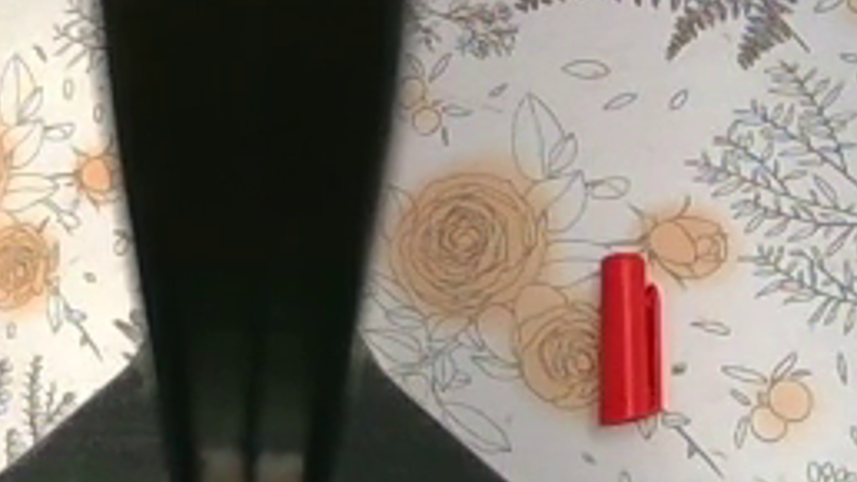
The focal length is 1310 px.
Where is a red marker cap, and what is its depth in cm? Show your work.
Position in the image: (629, 310)
Opposite edges: (630, 421), (634, 258)
Size in pixels = sqrt((634 - 630)^2 + (421 - 258)^2) = 163 px
Physical size: about 4.0 cm
Distance = focal length * physical size / size in pixels = 1310 * 4.0 / 163 = 32.1 cm
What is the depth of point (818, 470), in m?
0.297
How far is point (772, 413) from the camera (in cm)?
30.5
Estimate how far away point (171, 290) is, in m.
0.058
